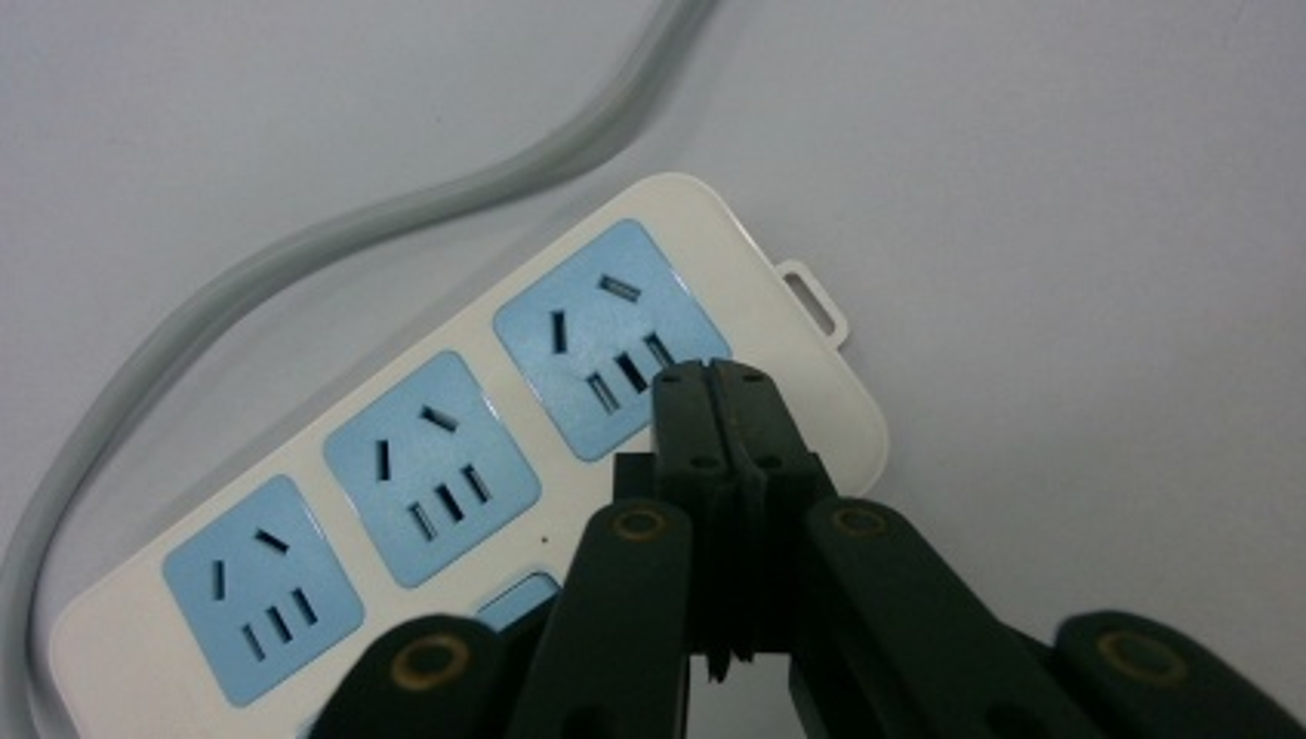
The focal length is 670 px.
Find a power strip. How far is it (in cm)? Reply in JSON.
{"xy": [411, 515], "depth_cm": 12.6}
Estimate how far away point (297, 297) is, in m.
0.17
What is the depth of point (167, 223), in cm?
17.6
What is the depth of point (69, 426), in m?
0.17
